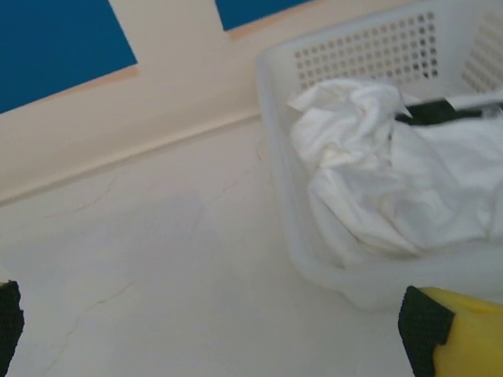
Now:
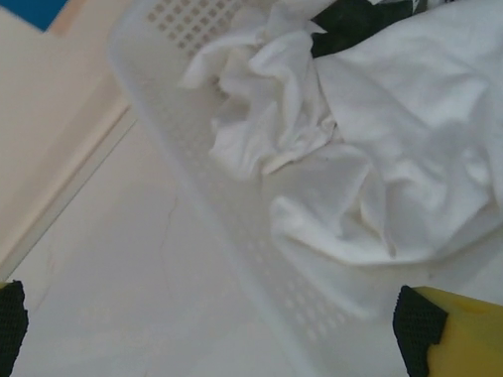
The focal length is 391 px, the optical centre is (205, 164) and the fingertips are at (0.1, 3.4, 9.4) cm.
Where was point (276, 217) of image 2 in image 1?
[318, 178]
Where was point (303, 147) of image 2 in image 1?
[359, 156]
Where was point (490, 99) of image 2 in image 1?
out of view
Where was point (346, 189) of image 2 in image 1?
[380, 186]
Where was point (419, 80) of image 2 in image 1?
[465, 156]
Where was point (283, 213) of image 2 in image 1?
[324, 178]
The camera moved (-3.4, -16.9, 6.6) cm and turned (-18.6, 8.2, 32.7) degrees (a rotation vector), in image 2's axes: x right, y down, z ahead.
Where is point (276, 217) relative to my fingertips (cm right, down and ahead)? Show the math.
Match in image 1: (318, 178)
Lens distortion: small
With the camera's turn undone = (318, 178) rotated by (18.6, -8.2, -32.7) degrees = (220, 5)
Disparity in y = 5 - 217 = -212 px
Pixels from centre = 5 - 164 = -159 px
Depth = (focal length × move down - pixels from centre × move ahead) / disparity = (391 × (-16.9) - (-159) × 6.6) / (-212) = (-6607.9 - (-1049.4)) / (-212) = -5558.5 / (-212) = 26.2 cm
Right of the camera = (x - centre x) × depth / focal length = (276 - 205) × 26.2 / 391 = 4.8 cm
Down from the camera = (y - centre y) × depth / focal length = (217 - 164) × 26.2 / 391 = 3.6 cm
From the fingertips = (right, down, depth) - fingertips = (4.8, 3.6, 26.2) - (0.1, 3.4, 9.4) = (4.7, 0.2, 16.8) cm
Between the fingers? no
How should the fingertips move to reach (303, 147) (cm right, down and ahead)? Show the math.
Match in image 1: (359, 156)
Lens distortion: small
With the camera's turn undone = (359, 156) rotated by (18.6, -8.2, -32.7) degrees = (245, -40)
Disparity in y = -40 - 147 = -187 px
Pixels from centre = -40 - 164 = -204 px
Depth = (focal length × move down - pixels from centre × move ahead) / disparity = (391 × (-16.9) - (-204) × 6.6) / (-187) = (-6607.9 - (-1346.4)) / (-187) = -5261.5 / (-187) = 28.1 cm
Right of the camera = (x - centre x) × depth / focal length = (303 - 205) × 28.1 / 391 = 7.0 cm
Down from the camera = (y - centre y) × depth / focal length = (147 - 164) × 28.1 / 391 = -1.2 cm
From the fingertips = (right, down, depth) - fingertips = (7.0, -1.2, 28.1) - (0.1, 3.4, 9.4) = (6.9, -4.6, 18.7) cm
Between the fingers? no
